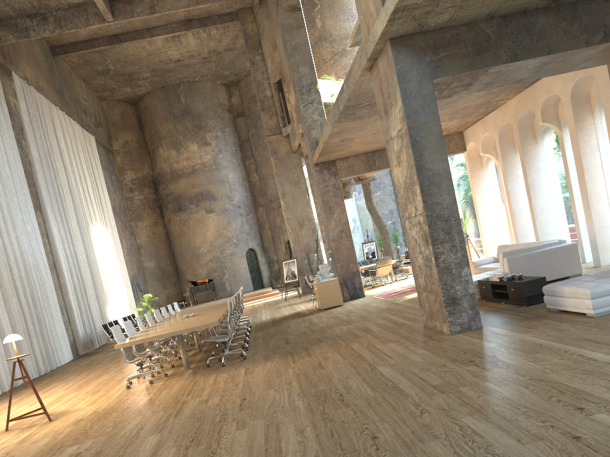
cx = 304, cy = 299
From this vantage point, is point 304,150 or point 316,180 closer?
point 316,180

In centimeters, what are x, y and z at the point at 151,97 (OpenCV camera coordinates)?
(-792, -1044, 2704)

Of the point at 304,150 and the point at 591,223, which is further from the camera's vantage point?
the point at 304,150

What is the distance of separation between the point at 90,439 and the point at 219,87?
25714 mm

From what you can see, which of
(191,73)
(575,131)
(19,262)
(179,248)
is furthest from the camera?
(179,248)

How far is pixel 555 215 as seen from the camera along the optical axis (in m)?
11.9

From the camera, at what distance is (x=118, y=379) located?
9.68 metres

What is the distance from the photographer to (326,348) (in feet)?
26.0

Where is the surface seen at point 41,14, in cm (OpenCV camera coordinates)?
(-704, -761, 1398)

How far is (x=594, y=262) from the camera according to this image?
1015 cm

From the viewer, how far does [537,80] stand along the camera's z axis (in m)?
10.5

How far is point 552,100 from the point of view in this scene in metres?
10.6

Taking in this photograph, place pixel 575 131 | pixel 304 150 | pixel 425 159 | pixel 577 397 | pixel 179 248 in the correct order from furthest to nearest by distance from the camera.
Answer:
1. pixel 179 248
2. pixel 304 150
3. pixel 575 131
4. pixel 425 159
5. pixel 577 397

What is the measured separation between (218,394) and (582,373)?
13.2 feet

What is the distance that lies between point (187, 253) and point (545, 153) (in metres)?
22.1

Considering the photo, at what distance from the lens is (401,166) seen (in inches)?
285

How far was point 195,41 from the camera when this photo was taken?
22521 millimetres

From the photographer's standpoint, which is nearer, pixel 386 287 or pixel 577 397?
pixel 577 397

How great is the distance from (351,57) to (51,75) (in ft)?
37.1

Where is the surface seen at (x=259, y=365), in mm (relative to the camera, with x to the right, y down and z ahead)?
(-684, 989, 7857)

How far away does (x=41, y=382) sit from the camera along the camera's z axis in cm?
1178

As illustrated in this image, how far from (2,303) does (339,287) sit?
25.8 feet

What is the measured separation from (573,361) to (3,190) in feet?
43.9
